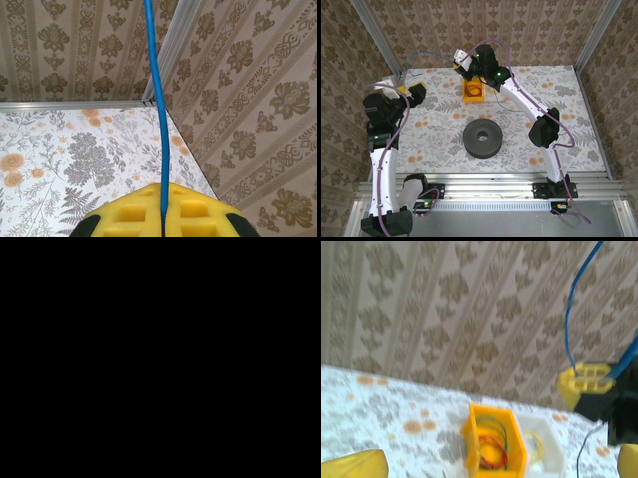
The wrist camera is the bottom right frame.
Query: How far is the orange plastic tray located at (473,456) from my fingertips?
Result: 407 millimeters
